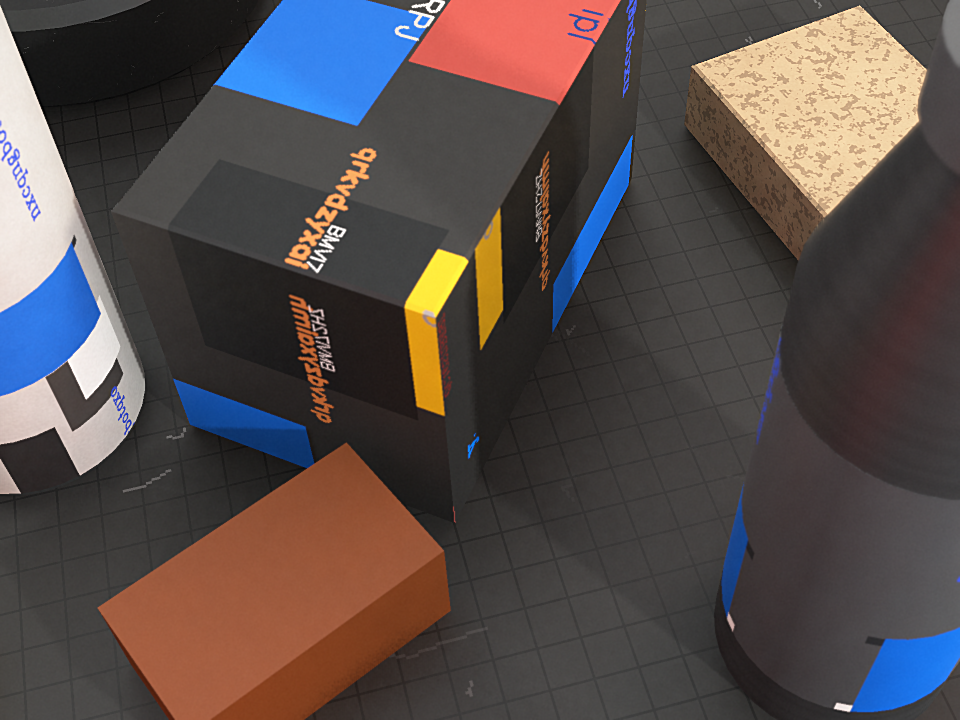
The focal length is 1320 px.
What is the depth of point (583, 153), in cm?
30.4
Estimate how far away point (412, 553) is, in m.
0.27
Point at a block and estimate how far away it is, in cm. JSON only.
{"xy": [284, 599], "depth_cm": 26.1}
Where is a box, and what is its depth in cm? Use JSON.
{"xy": [385, 225], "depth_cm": 25.3}
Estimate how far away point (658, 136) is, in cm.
37.3
